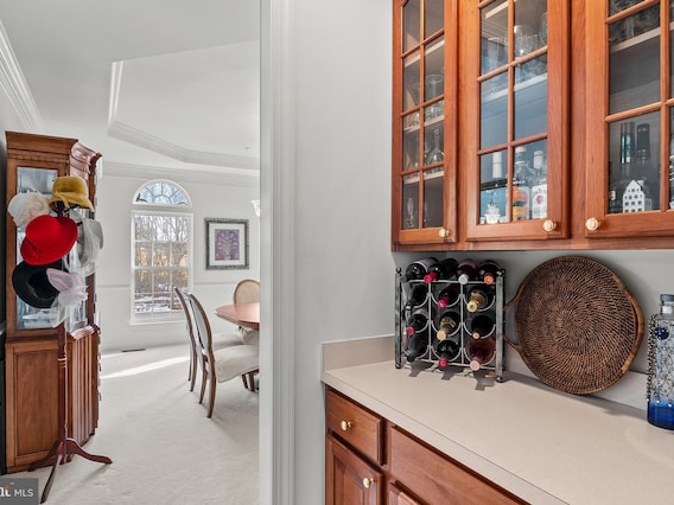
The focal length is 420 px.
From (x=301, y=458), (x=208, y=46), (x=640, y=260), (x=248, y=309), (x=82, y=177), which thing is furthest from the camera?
(x=248, y=309)

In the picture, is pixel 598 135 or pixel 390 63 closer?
pixel 598 135

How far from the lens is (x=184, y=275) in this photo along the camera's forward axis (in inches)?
247

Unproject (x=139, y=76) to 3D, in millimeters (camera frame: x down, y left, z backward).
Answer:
(-1390, 1558, -3288)

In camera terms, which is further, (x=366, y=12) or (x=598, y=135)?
(x=366, y=12)

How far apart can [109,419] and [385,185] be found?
10.1 ft

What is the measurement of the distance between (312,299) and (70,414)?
7.26 feet

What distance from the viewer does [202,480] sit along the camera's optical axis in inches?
98.5

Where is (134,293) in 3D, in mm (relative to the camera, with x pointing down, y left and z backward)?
(579, 2867, -5910)

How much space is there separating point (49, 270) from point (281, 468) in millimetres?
1752

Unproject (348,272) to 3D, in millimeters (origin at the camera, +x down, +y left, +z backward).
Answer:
(76, -44, -1622)

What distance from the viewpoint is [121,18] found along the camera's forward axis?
218 cm

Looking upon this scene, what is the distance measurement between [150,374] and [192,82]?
122 inches

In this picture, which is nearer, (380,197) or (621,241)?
(621,241)

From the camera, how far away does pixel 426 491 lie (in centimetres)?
111

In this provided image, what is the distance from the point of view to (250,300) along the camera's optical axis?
506 centimetres

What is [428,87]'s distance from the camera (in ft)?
5.07

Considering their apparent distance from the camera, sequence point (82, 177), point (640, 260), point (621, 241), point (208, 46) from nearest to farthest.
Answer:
point (621, 241) < point (640, 260) < point (208, 46) < point (82, 177)

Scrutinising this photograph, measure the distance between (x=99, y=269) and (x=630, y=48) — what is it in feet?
20.0

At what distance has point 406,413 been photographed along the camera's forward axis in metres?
1.18

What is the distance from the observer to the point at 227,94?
12.2 ft

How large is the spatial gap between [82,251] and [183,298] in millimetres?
1533

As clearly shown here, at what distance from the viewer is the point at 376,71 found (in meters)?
1.68
